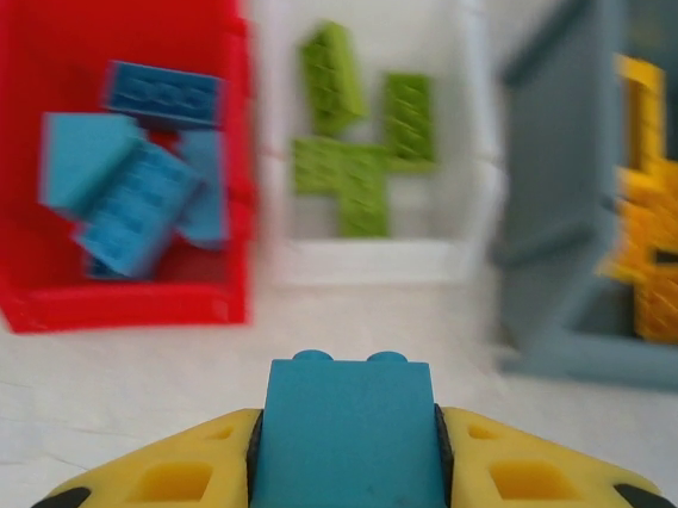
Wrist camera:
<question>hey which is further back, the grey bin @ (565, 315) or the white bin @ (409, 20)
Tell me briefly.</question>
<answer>That would be the white bin.</answer>
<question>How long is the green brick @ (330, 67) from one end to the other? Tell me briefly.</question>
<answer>2.7 inches.</answer>
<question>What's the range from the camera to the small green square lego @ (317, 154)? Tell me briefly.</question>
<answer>11.3 inches.</answer>
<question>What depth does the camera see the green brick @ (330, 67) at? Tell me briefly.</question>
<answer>Roughly 11.5 inches.</answer>
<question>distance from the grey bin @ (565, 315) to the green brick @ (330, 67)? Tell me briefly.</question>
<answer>About 7.9 inches, straight-line.</answer>
